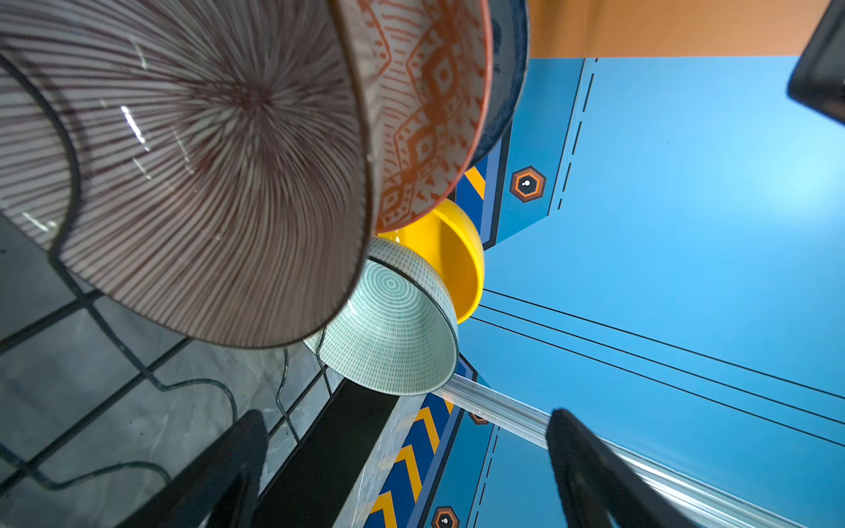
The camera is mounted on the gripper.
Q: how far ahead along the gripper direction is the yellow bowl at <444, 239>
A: 135 mm
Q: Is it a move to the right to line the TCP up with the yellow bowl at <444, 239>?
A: yes
